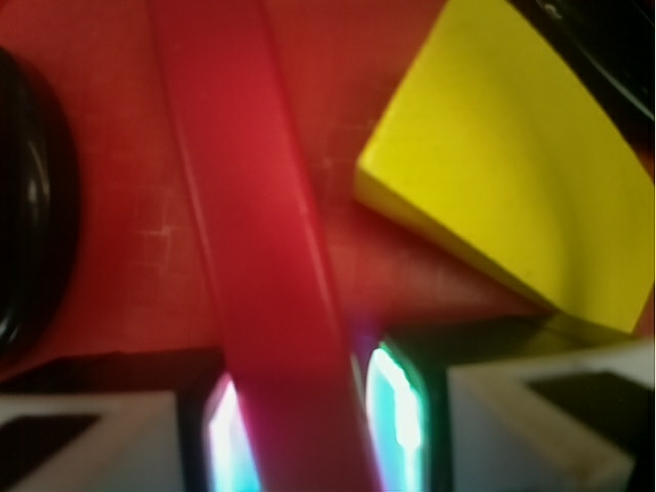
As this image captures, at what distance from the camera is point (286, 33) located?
0.068m

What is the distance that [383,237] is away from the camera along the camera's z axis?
0.067 meters

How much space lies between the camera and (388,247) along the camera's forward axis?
0.067 m

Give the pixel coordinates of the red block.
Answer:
[260,246]

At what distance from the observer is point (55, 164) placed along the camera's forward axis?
66 millimetres

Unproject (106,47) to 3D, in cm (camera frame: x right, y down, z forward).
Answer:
(-4.7, -4.7, 7.2)

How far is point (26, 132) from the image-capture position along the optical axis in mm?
60

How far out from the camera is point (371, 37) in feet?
0.221

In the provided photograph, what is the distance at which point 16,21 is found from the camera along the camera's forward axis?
0.241 feet

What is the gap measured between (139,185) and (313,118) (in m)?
0.038

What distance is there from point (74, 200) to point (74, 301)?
0.022 metres

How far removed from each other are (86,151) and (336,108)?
0.181 ft

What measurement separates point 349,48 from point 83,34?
0.062 metres

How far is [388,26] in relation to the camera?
0.222 feet

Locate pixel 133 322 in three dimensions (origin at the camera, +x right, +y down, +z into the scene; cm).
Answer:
(-3.7, 1.5, 6.9)
